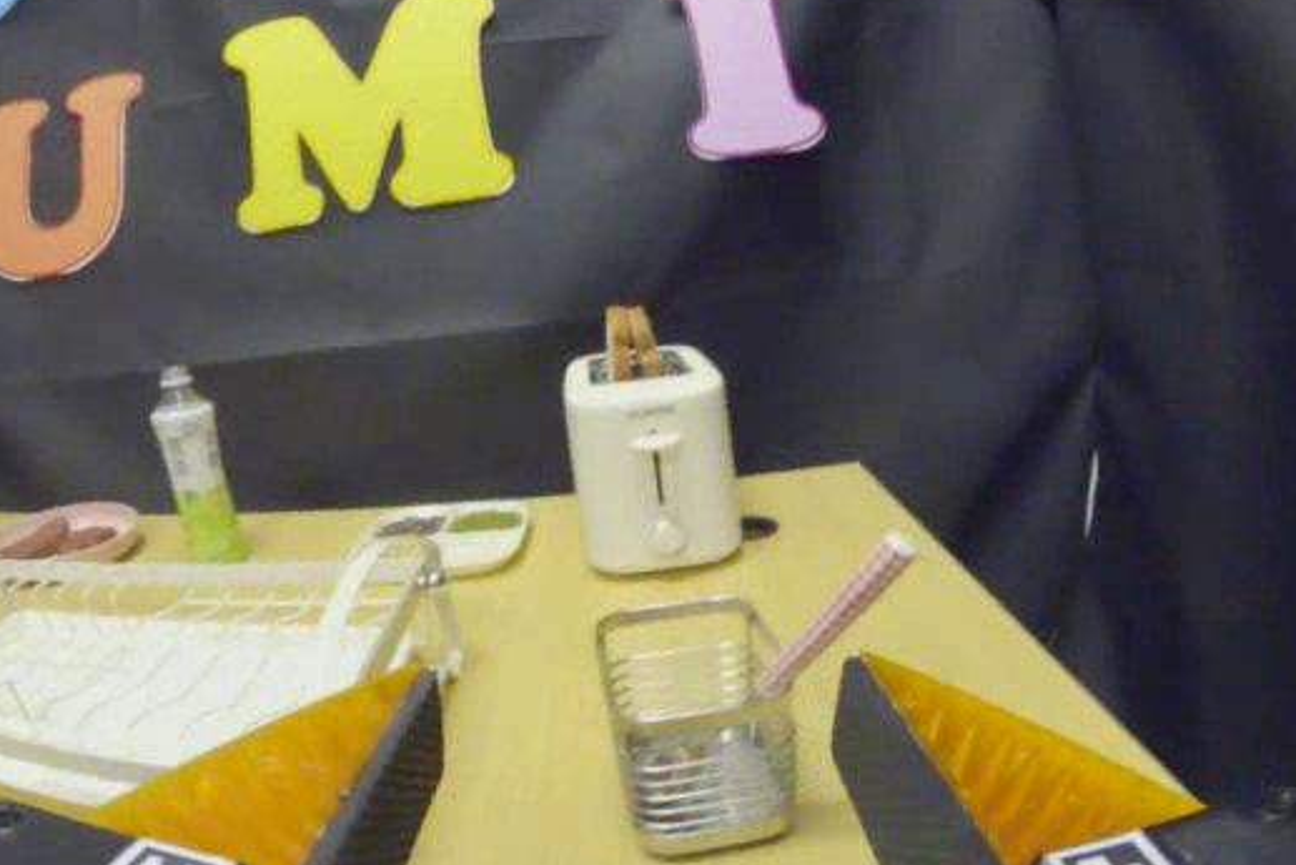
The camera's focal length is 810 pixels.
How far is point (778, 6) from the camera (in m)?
0.815
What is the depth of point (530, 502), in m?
0.808
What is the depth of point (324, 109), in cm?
83.2
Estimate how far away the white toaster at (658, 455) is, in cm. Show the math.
Physical size ≈ 12.4 cm
Edges: (569, 465), (733, 447)
Apparent size = sqrt((733 - 569)^2 + (465 - 447)^2) = 165 px
Distance from the camera = focal length * physical size / apparent size = 810 * 12.4 / 165 = 60.9 cm
